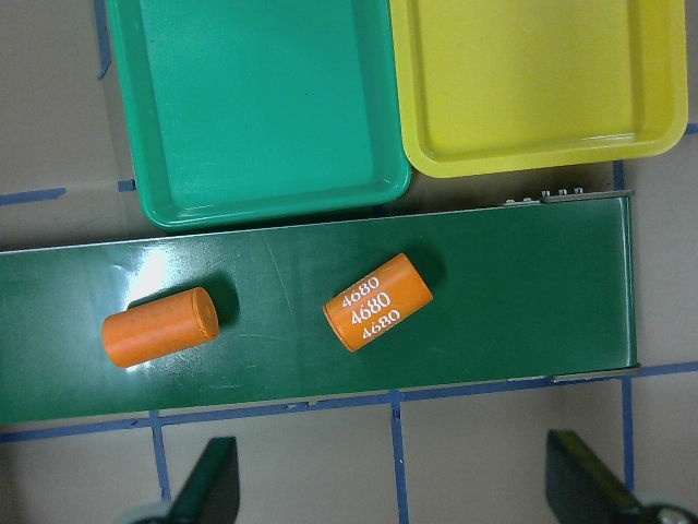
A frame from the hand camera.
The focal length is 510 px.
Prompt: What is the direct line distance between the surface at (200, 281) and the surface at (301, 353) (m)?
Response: 0.106 m.

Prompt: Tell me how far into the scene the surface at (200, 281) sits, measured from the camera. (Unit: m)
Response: 0.432 m.

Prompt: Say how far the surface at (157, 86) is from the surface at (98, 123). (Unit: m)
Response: 0.069 m.

